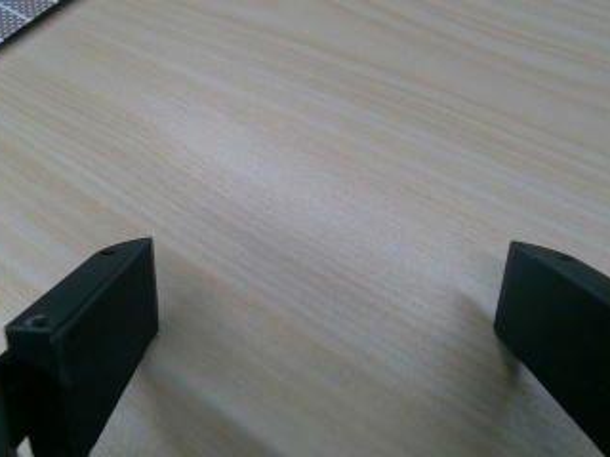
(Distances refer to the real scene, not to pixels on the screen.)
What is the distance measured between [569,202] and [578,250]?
15 mm

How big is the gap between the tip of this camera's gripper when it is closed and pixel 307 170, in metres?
0.026

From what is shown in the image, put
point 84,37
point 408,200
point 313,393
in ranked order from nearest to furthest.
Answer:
1. point 313,393
2. point 408,200
3. point 84,37

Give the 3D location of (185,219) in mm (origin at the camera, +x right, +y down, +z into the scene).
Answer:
(-33, -2, 113)

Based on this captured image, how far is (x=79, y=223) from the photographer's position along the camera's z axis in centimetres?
11.1

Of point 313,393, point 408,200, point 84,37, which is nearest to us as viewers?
point 313,393

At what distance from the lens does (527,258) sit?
3.15 inches

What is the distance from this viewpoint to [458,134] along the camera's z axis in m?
0.132

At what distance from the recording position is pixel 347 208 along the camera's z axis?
4.62 inches

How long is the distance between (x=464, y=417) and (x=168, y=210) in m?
0.090

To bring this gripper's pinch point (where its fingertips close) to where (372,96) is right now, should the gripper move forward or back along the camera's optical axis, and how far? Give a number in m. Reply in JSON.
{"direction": "forward", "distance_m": 0.026}

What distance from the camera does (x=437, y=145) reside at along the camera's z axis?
130mm

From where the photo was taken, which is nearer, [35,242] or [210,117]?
[35,242]

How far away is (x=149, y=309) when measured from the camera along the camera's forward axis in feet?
0.263

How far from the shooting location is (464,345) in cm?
10.1

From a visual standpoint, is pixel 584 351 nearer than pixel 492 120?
Yes

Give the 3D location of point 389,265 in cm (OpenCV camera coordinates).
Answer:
(2.2, 1.0, 11.0)

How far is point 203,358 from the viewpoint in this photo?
3.78 inches

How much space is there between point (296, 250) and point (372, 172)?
0.034 meters

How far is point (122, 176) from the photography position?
0.119 m

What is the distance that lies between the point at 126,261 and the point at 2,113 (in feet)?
0.328

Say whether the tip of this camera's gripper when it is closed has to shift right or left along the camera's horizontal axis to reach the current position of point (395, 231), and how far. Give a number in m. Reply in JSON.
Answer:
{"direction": "right", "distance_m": 0.021}

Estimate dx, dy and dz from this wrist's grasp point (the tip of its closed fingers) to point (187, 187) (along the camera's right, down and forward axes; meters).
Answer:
(-0.037, -0.018, 0.006)

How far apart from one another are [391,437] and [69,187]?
107 mm

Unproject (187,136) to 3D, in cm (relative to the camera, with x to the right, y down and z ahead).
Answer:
(-3.7, -2.9, 12.7)

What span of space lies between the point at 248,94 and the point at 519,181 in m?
0.088
